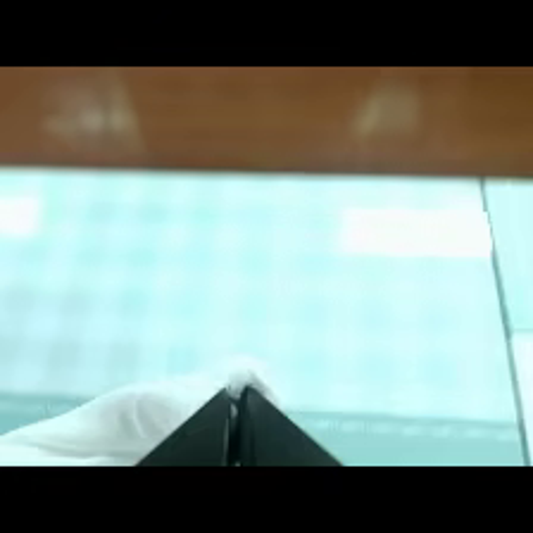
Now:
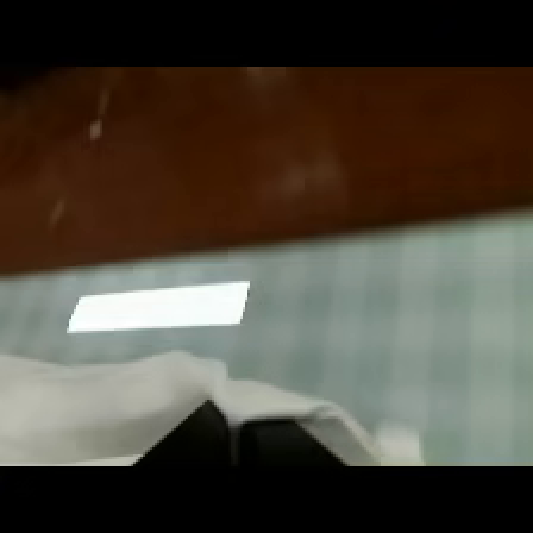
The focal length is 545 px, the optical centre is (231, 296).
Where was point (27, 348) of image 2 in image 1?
out of view
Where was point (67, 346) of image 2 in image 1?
out of view
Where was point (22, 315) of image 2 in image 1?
out of view
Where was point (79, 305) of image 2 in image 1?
out of view
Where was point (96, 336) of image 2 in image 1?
out of view
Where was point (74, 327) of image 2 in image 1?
out of view
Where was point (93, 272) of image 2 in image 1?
out of view
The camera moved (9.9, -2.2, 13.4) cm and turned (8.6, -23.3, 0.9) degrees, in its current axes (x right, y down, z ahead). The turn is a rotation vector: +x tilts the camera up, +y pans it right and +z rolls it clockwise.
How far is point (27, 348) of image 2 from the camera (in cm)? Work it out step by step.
Match in image 1: out of view, so can't triangulate
Depth ≈ 82.1 cm
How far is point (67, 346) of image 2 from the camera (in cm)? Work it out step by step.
Match in image 1: out of view, so can't triangulate
Depth ≈ 78.9 cm
